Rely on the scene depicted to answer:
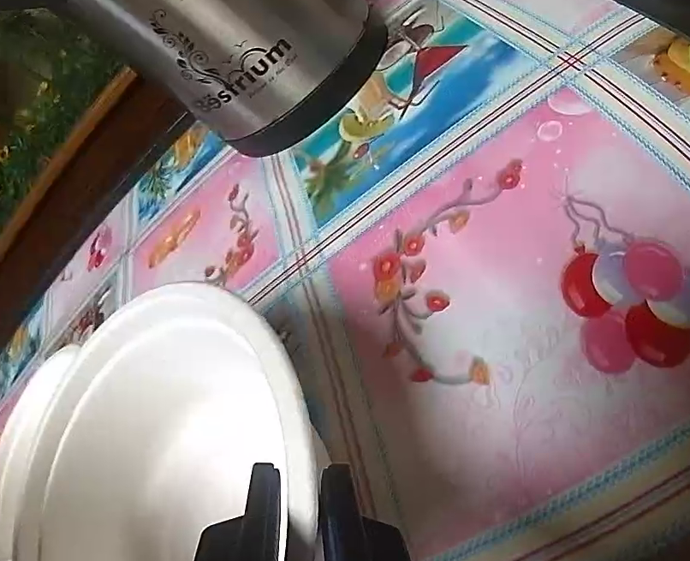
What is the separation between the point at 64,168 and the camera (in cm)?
104.3

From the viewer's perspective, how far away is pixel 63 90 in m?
1.01

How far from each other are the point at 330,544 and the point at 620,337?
0.09 metres

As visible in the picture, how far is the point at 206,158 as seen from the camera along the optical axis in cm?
37.2

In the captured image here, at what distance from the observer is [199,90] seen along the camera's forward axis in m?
0.26

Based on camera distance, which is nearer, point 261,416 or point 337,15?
point 261,416

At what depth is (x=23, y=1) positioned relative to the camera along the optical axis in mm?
177

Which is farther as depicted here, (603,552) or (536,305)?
(536,305)

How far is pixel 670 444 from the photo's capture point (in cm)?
10.6

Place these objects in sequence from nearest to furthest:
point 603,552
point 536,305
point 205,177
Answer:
point 603,552 → point 536,305 → point 205,177

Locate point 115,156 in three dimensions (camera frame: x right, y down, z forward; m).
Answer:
(-0.492, -0.286, 1.064)

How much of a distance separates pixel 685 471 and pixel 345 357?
0.397 feet

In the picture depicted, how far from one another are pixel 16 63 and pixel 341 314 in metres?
1.13

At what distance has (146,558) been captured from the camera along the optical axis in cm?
17.0

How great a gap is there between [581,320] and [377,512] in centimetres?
8.2

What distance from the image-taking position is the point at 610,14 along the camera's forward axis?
0.617ft

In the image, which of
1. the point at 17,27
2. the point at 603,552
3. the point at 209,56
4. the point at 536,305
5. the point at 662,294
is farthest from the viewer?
the point at 17,27

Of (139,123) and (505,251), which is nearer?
(505,251)

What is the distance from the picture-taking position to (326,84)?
270 mm

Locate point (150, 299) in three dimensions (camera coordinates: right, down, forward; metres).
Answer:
(-0.065, 0.005, 0.168)

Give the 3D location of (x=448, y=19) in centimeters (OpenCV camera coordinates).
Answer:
(5.8, -14.4, 26.1)

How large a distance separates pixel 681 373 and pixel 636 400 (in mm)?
14

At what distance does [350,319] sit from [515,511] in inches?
3.79
